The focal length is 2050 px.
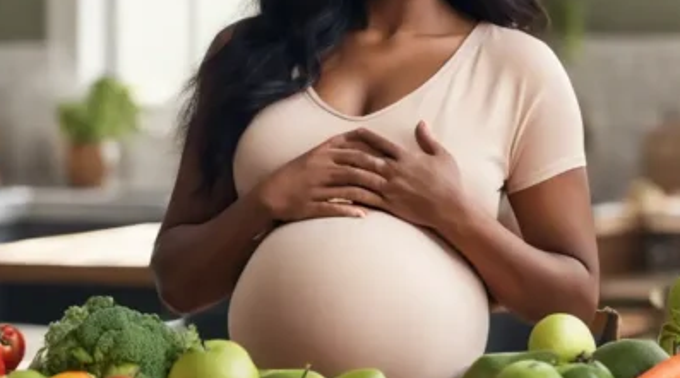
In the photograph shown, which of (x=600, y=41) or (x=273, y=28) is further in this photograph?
(x=600, y=41)

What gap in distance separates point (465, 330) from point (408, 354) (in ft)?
0.27

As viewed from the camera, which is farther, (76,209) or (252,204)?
(76,209)

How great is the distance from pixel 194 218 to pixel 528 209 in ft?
1.45

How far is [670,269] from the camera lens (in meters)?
6.27

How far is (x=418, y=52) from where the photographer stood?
2630 mm

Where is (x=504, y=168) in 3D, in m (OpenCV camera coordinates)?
(0.21, -0.03, 2.58)

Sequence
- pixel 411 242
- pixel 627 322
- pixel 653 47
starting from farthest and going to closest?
pixel 653 47
pixel 627 322
pixel 411 242

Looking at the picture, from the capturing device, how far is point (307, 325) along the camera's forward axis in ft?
8.10

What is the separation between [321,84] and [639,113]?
14.0 feet

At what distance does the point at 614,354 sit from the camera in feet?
7.13

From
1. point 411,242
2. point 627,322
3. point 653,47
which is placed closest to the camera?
point 411,242

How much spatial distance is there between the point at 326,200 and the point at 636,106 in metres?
4.43

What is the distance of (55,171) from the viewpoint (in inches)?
303

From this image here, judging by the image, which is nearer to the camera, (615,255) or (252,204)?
(252,204)

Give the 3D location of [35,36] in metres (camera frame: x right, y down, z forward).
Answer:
(-1.15, -0.58, 7.71)

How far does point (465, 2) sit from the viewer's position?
2701 mm

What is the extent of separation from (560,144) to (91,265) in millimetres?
2266

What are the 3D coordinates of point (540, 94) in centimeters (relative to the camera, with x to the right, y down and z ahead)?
(25, -12, 256)

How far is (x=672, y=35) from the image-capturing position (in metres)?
6.71

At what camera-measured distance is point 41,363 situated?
2.18 metres

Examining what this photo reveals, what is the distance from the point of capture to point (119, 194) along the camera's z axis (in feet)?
23.2

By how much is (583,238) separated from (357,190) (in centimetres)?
32
